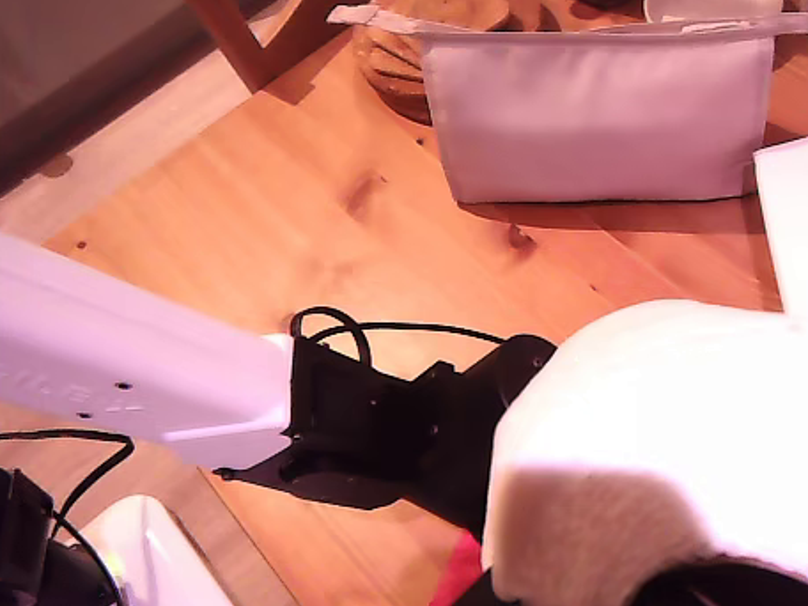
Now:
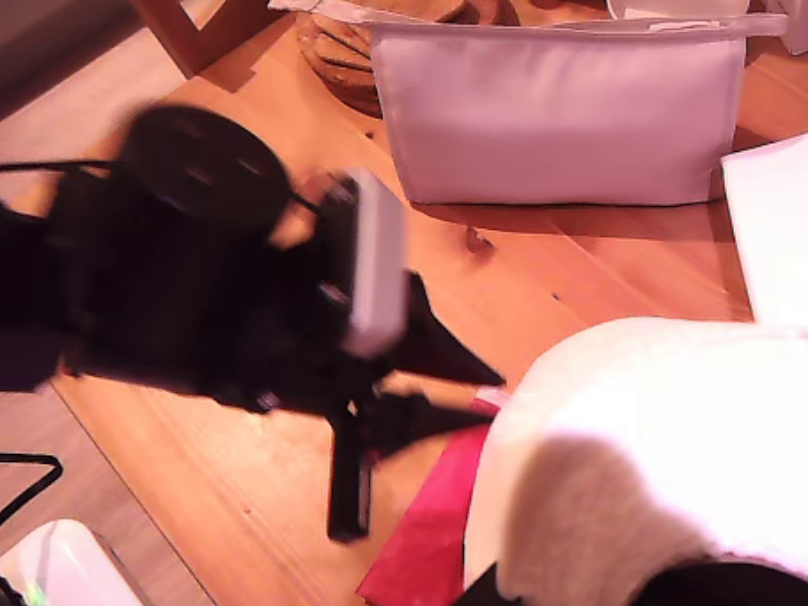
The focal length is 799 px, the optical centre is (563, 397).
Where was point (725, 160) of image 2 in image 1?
[757, 155]
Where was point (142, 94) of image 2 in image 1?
[209, 113]
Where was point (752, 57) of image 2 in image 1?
[784, 57]
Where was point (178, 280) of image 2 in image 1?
moved
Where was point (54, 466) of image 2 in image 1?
[125, 444]
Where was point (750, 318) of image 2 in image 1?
[779, 306]
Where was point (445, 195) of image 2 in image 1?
[490, 195]
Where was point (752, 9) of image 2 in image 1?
[783, 11]
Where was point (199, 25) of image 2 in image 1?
[263, 43]
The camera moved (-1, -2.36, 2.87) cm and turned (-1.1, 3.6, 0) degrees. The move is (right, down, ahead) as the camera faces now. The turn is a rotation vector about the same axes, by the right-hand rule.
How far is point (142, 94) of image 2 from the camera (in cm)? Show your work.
Same point in image 1: (209, 113)
Lens distortion: small
Without the rotation = (209, 113) rotated by (1.1, -3.6, 0) degrees = (144, 87)
Parallax in y = 87 - 94 = -7 px, too small to triangulate
Depth ≈ 189.0 cm
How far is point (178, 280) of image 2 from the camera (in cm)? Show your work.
Same point in image 1: it moved, so can't triangulate
Depth ≈ 28.3 cm
